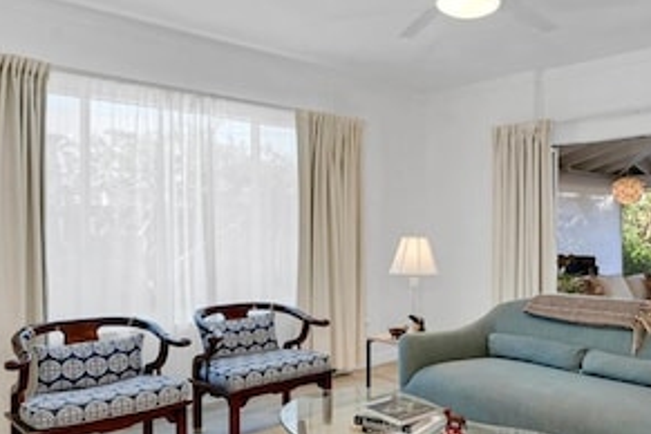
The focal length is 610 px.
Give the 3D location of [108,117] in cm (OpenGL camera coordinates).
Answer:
(-139, 66, -459)

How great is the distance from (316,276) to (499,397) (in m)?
2.40

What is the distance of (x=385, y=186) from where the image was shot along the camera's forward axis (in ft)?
19.7

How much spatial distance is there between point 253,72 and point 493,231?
2.46m

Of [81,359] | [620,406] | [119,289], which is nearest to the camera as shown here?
[620,406]

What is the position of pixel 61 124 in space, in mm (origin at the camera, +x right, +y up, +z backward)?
(-1613, 586, -4418)

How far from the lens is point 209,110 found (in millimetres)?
5006

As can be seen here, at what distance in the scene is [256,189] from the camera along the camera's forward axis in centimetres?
520

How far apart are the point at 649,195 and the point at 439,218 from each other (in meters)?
4.04

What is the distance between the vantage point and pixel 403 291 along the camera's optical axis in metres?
6.14

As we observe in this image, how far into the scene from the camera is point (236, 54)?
509 centimetres

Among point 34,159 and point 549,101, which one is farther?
point 549,101

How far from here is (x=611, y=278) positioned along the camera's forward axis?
6566 mm

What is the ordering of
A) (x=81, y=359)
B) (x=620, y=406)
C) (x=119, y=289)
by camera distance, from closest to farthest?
(x=620, y=406), (x=81, y=359), (x=119, y=289)

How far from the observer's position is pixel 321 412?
320 cm

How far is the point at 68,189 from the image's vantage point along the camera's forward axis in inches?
174

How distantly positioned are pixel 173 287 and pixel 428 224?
2630 millimetres

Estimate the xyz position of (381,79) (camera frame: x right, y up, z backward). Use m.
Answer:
(0.56, 1.28, -5.77)

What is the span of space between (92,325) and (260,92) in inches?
86.2

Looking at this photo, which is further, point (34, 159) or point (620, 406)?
point (34, 159)

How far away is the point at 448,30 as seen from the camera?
4.31m

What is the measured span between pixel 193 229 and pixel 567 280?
3552 mm
